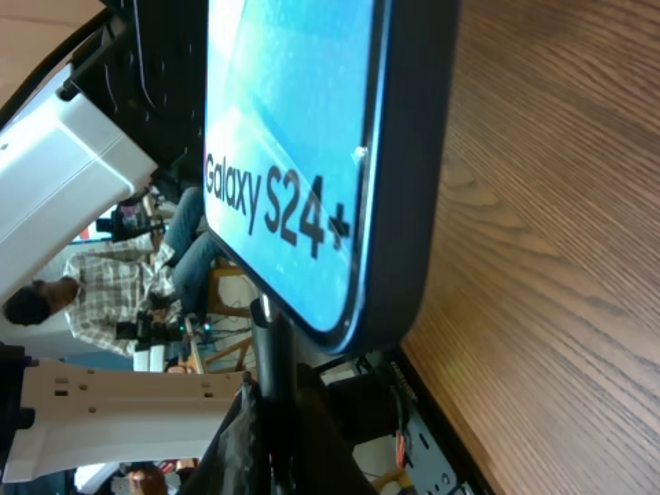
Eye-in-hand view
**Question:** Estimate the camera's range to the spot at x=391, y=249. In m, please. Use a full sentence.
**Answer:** The spot at x=391, y=249 lies at roughly 0.040 metres from the camera.

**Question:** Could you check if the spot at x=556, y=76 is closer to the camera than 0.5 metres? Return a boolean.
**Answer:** true

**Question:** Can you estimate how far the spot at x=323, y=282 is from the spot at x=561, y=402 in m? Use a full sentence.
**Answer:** The distance of the spot at x=561, y=402 from the spot at x=323, y=282 is about 0.343 metres.

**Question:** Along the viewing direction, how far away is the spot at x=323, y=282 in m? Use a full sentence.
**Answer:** The camera is separated from the spot at x=323, y=282 by 0.047 metres.

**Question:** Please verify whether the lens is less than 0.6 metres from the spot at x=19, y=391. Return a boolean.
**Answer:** true

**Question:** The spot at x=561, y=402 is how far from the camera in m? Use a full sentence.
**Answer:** Looking through the camera, the spot at x=561, y=402 is about 0.329 metres away.

